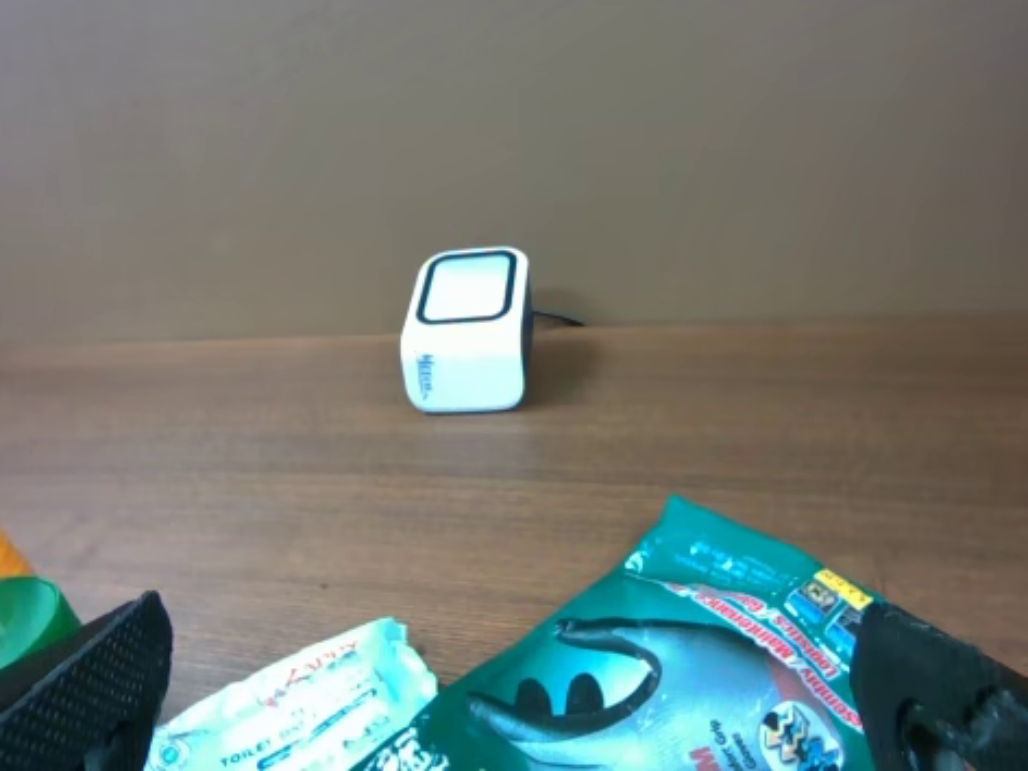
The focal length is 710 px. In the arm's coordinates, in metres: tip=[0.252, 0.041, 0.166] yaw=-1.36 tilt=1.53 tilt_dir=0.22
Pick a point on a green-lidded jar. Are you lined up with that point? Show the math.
Green-lidded jar: pixel (7, 617)
Going straight down, the gripper lands: below the image
Gap right in the image ≈ -0.201 m
Gap up in the image ≈ 0.120 m
Image right, in the arm's axes = (cos(yaw), sin(yaw)) = (cos(-1.36), sin(-1.36)) = (0.209, -0.978)
Image up, in the arm's axes = (-sin(yaw), cos(yaw)) = (0.978, 0.209)
Move = gap right × image right + gap up × image up = -0.201 × (0.209, -0.978) + 0.120 × (0.978, 0.209) = (0.075, 0.222) m
Goal = tip + move = (0.252, 0.041) + (0.075, 0.222) = (0.327, 0.263) m
Length of the move = √(0.075² + 0.222²) = 0.234 m
Lined up (within 0.02 m)? 0.234 ≥ 0.02, so no
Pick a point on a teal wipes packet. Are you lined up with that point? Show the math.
Teal wipes packet: pixel (680, 674)
Going straight down, the gripper lands: below the image
Gap right in the image ≈ 0.044 m
Gap up in the image ≈ 0.116 m
Image right, in the arm's axes = (cos(yaw), sin(yaw)) = (cos(-1.36), sin(-1.36)) = (0.209, -0.978)
Image up, in the arm's axes = (-sin(yaw), cos(yaw)) = (0.978, 0.209)
Move = gap right × image right + gap up × image up = 0.044 × (0.209, -0.978) + 0.116 × (0.978, 0.209) = (0.123, -0.019) m
Goal = tip + move = (0.252, 0.041) + (0.123, -0.019) = (0.375, 0.022) m
Length of the move = √(0.123² + (-0.019)²) = 0.124 m
Lined up (within 0.02 m)? 0.124 ≥ 0.02, so no
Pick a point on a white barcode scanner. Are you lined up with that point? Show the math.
White barcode scanner: pixel (467, 332)
Going straight down, the gripper lands: below the image
Gap right in the image ≈ -0.050 m
Gap up in the image ≈ 0.392 m
Image right, in the arm's axes = (cos(yaw), sin(yaw)) = (cos(-1.36), sin(-1.36)) = (0.209, -0.978)
Image up, in the arm's axes = (-sin(yaw), cos(yaw)) = (0.978, 0.209)
Move = gap right × image right + gap up × image up = -0.050 × (0.209, -0.978) + 0.392 × (0.978, 0.209) = (0.373, 0.131) m
Goal = tip + move = (0.252, 0.041) + (0.373, 0.131) = (0.625, 0.172) m
Length of the move = √(0.373² + 0.131²) = 0.395 m
Lined up (within 0.02 m)? 0.395 ≥ 0.02, so no
